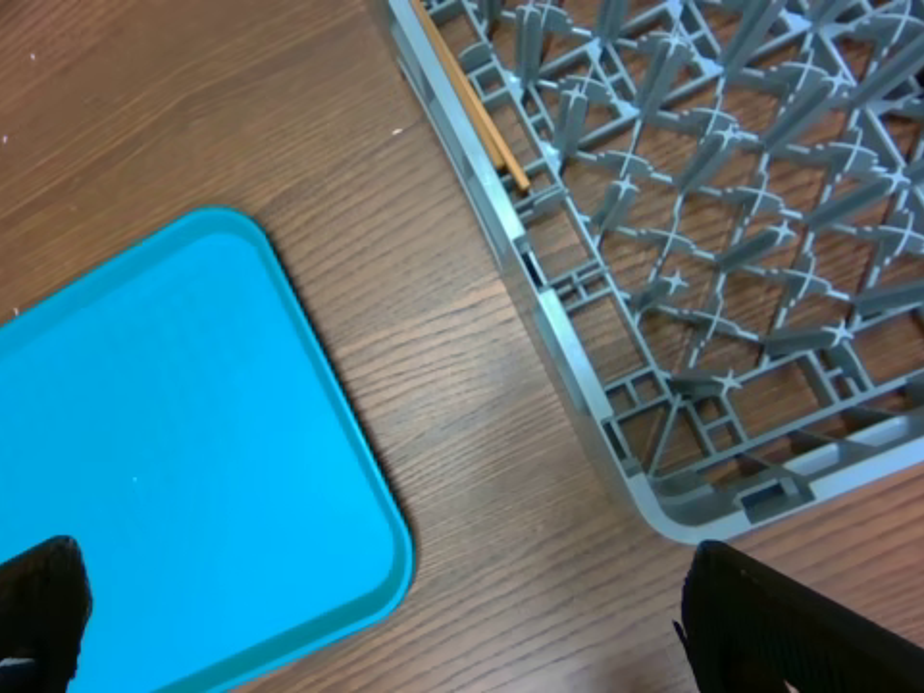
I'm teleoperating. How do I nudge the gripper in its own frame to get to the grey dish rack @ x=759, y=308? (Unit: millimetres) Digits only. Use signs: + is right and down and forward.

(220, 62, 271)

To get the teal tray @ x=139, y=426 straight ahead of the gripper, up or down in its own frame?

down

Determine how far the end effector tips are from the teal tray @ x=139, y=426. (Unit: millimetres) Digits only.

401

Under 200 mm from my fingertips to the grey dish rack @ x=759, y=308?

No

